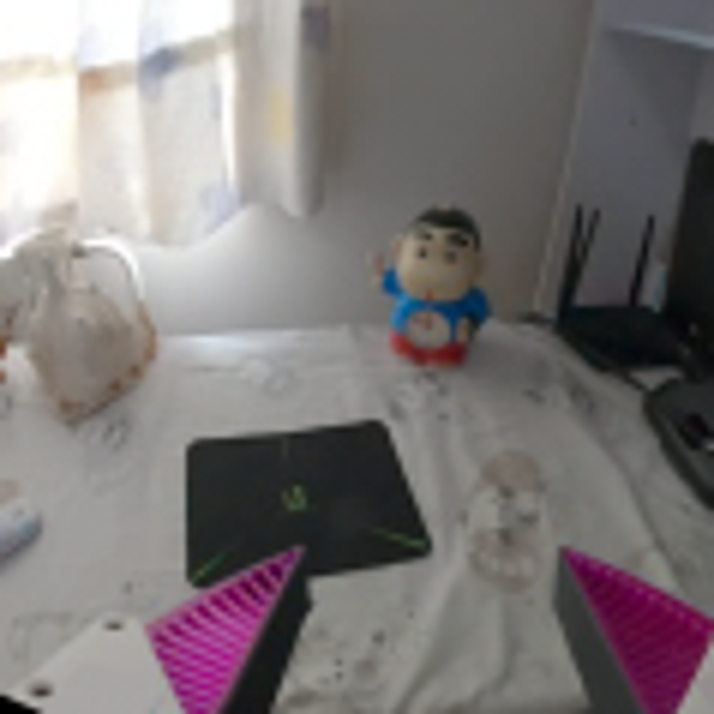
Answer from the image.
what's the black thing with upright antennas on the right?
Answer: a router
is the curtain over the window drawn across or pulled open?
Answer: drawn across
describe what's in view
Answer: A gripper with magenta ribbed fingers is over a table with a white patterned cloth, holding a dark mat, a cartoon boy figurine, a drawstring pouch and a black router, near a curtained window.
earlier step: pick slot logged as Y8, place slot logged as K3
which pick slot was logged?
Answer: Y8
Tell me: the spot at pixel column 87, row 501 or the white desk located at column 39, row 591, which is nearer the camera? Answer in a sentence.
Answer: Looking at the spot at pixel column 87, row 501 and the white desk located at column 39, row 591, the camera sits closer to the white desk located at column 39, row 591.
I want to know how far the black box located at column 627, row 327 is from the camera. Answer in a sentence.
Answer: The black box located at column 627, row 327 is at a depth of 813 millimetres.
